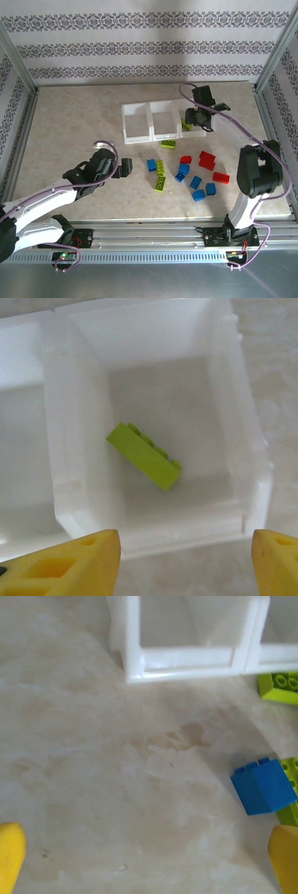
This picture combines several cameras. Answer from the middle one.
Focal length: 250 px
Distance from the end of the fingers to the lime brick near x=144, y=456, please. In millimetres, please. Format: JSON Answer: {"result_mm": 107}
